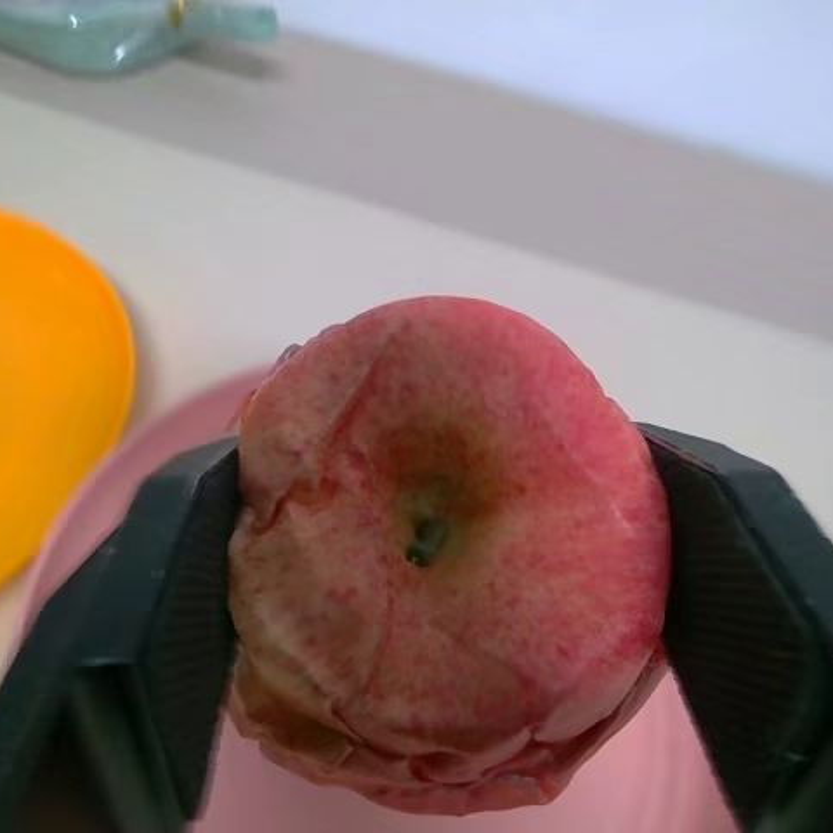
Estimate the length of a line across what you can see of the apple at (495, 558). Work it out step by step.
Real span ≈ 5.0 cm
Opposite edges: (229, 542), (669, 570)
Apparent span = √((669 − 229)² + (570 − 542)²) = 441 px
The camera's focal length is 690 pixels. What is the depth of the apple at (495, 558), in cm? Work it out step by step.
Distance from the camera = focal length × real span ÷ apparent span = 690 × 5.0 ÷ 441 = 7.8 cm
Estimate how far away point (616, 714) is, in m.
0.077
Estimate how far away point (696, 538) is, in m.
0.074
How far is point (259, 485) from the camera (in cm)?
8.2
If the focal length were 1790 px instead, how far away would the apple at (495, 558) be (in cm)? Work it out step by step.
Distance from the camera = focal length × real span ÷ apparent span = 1790 × 5.0 ÷ 441 = 20.3 cm
